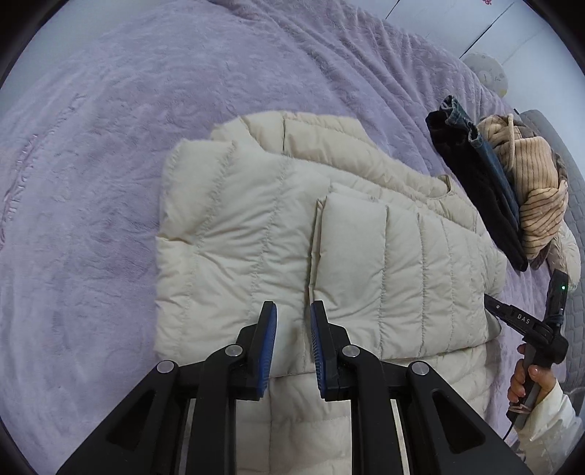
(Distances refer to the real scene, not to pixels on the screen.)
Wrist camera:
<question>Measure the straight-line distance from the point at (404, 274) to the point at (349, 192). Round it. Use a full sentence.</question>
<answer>From the point at (404, 274) to the point at (349, 192) it is 8 centimetres.</answer>
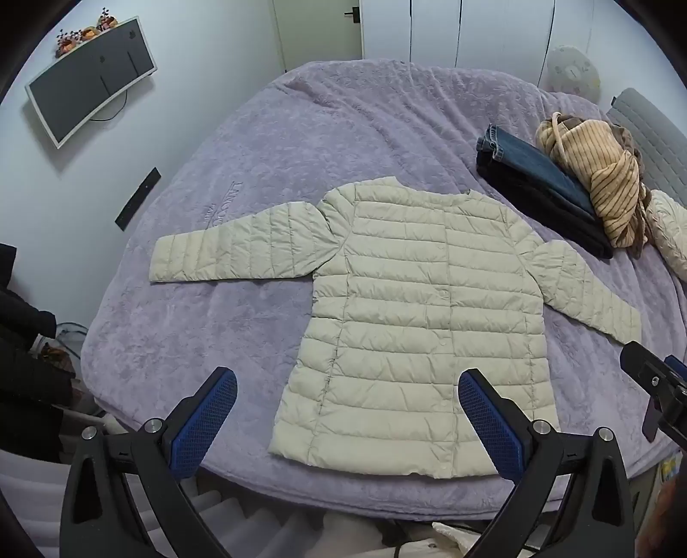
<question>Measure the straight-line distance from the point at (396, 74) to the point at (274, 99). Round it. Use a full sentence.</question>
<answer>From the point at (396, 74) to the point at (274, 99) it is 49 centimetres.</answer>
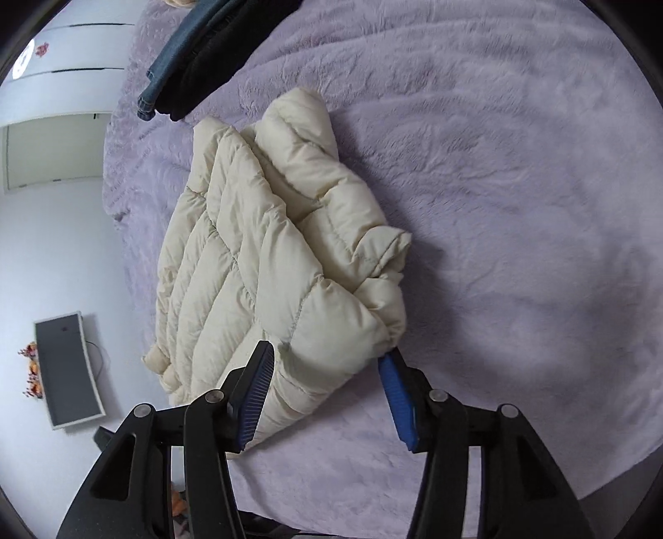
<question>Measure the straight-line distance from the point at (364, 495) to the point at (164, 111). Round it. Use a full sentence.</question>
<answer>From the point at (364, 495) to the point at (164, 111) it is 56 centimetres.</answer>
